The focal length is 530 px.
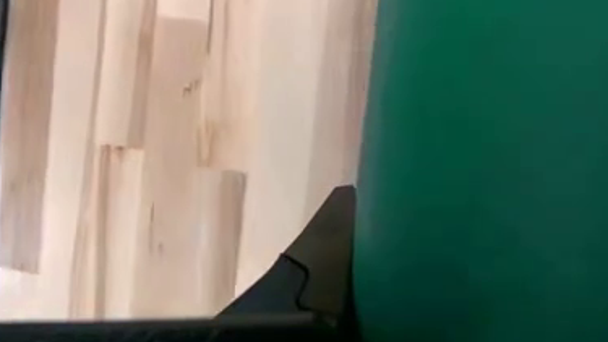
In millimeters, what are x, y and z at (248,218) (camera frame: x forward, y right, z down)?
(382, -38, 33)

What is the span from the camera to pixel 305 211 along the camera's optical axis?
36.8 centimetres

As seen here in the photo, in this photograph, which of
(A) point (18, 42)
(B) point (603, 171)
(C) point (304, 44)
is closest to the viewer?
(B) point (603, 171)

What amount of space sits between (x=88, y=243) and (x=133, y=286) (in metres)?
0.05

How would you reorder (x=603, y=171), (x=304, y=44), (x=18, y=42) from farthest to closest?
(x=18, y=42), (x=304, y=44), (x=603, y=171)

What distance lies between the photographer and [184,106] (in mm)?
387

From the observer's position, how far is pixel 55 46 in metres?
0.41

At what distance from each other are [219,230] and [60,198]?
0.14 meters

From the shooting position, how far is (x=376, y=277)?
6.6 cm

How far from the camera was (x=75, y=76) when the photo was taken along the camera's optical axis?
0.41 meters

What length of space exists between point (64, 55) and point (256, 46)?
0.16 metres

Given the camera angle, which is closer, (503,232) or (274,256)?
(503,232)

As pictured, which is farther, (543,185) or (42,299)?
(42,299)

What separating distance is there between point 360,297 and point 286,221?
30.7 centimetres

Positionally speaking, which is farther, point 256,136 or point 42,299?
point 42,299

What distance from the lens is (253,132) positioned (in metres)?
0.37

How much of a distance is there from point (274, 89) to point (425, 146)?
30.9 cm

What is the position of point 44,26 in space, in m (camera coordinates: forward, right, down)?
(0.412, -0.200, -0.112)

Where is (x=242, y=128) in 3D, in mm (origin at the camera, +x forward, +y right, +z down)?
(375, -43, -30)

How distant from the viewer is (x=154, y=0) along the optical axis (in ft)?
1.25

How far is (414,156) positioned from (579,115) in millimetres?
19

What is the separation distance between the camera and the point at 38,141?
428 millimetres

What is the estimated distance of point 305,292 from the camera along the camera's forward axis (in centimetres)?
6.5
